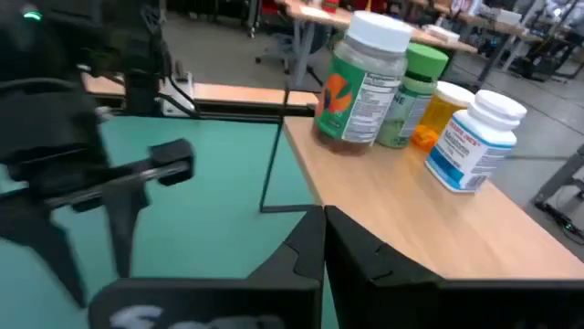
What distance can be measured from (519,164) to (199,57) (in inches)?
128.66

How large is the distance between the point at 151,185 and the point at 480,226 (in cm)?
37.0

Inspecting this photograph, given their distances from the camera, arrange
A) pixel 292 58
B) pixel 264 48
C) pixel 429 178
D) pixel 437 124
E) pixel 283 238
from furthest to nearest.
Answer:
pixel 264 48, pixel 292 58, pixel 283 238, pixel 437 124, pixel 429 178

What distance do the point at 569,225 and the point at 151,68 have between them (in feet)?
8.937

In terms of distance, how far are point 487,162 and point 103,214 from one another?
394 mm

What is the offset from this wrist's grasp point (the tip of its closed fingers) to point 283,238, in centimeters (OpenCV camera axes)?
(-2.3, 7.2, 26.1)

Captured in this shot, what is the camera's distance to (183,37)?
3.328 meters

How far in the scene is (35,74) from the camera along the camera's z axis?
193mm

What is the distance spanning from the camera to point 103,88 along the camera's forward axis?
1.698ft

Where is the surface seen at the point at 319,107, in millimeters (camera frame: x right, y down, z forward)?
(24, -54, 271)

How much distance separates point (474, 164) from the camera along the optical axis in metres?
0.243

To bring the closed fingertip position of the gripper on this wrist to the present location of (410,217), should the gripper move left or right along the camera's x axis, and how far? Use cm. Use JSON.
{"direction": "right", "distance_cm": 7.9}

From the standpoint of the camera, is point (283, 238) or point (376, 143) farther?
point (283, 238)

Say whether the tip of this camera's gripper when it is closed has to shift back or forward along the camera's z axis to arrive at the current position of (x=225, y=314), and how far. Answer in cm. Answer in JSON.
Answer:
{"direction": "back", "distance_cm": 7.4}

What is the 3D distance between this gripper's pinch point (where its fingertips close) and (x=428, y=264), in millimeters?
123

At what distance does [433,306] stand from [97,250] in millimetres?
351

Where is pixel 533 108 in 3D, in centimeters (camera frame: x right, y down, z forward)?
(348.9, -83.8, 424.2)

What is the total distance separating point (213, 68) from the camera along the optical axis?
2.839 meters

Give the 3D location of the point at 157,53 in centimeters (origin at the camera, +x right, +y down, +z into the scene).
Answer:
(-20.5, -17.0, 44.2)

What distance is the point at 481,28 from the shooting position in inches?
123.04

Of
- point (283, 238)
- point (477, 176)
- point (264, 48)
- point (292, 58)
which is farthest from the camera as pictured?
point (264, 48)

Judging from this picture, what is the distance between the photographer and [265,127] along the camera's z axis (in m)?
0.557

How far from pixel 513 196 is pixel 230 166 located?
2.557 metres

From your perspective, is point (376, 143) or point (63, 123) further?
point (376, 143)

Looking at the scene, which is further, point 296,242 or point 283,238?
point 283,238

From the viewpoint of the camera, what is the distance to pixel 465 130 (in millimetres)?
246

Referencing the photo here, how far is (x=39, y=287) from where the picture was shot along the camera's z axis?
262 mm
